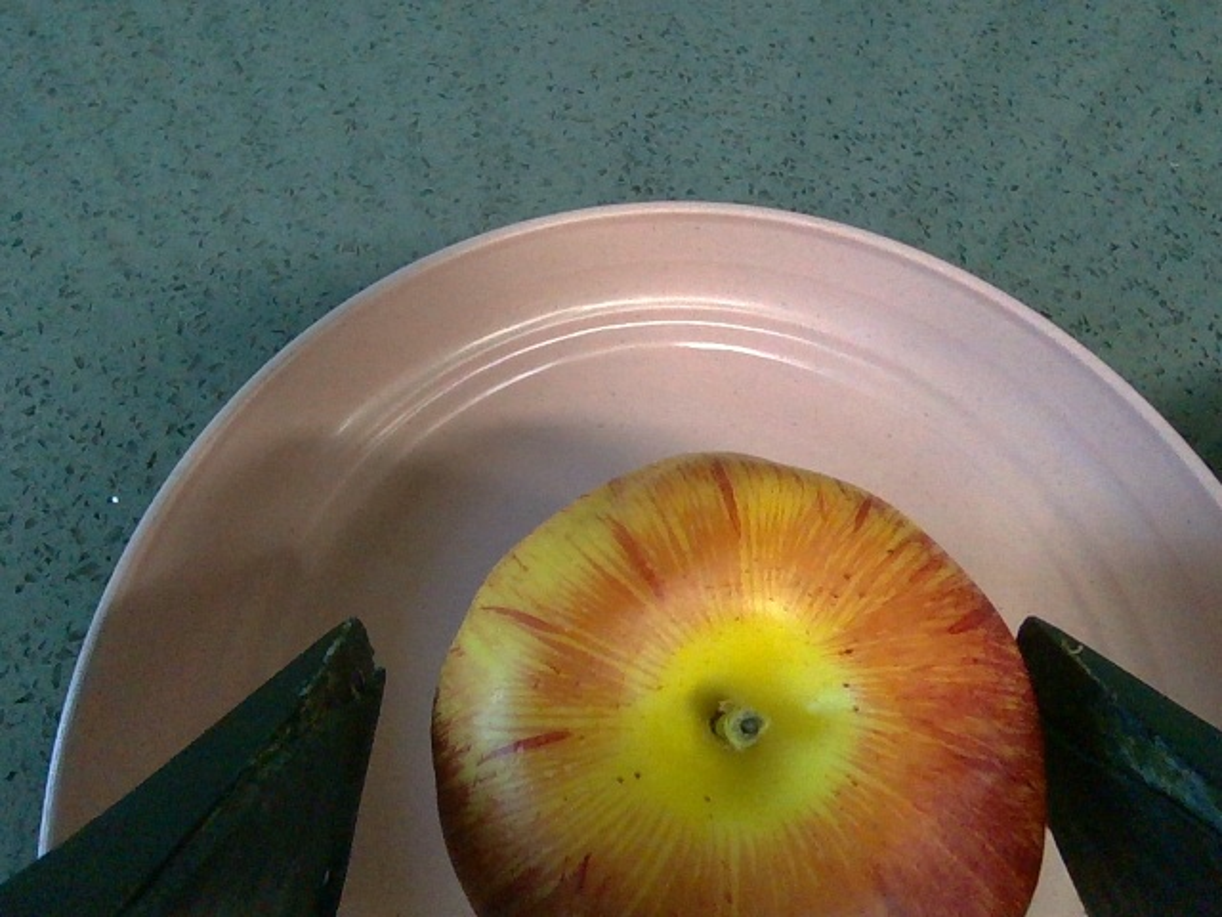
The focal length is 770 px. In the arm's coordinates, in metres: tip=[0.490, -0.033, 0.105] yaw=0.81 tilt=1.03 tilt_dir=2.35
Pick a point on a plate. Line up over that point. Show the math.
Plate: pixel (575, 363)
Where the gripper would land: (677, 630)
Gap right in the picture ≈ -0.015 m
Gap up in the picture ≈ 0.065 m
Picture right, in the arm's axes = (cos(yaw), sin(yaw)) = (cos(0.81), sin(0.81)) = (0.689, 0.724)
Picture up, in the arm's axes = (-sin(yaw), cos(yaw)) = (-0.724, 0.689)
Move = gap right * picture right + gap up * picture up = -0.015 * (0.689, 0.724) + 0.065 * (-0.724, 0.689) = (-0.057, 0.034) m
New position = tip + move = (0.490, -0.033) + (-0.057, 0.034) = (0.433, 0.001) m
Length of the move = sqrt((-0.057)^2 + 0.034^2) = 0.066 m
Lined up before moving (within 0.02 m)? 0.066 >= 0.02, so no
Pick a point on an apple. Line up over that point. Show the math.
Apple: pixel (741, 717)
Where the gripper would land: (677, 630)
Gap right in the picture ≈ 0.002 m
Gap up in the picture ≈ -0.016 m
Picture right, in the arm's axes = (cos(yaw), sin(yaw)) = (cos(0.81), sin(0.81)) = (0.689, 0.724)
Picture up, in the arm's axes = (-sin(yaw), cos(yaw)) = (-0.724, 0.689)
Move = gap right * picture right + gap up * picture up = 0.002 * (0.689, 0.724) + (-0.016) * (-0.724, 0.689) = (0.013, -0.010) m
New position = tip + move = (0.490, -0.033) + (0.013, -0.010) = (0.503, -0.043) m
Length of the move = sqrt(0.013^2 + (-0.010)^2) = 0.016 m
Lined up before moving (within 0.02 m)? 0.016 < 0.02, so yes
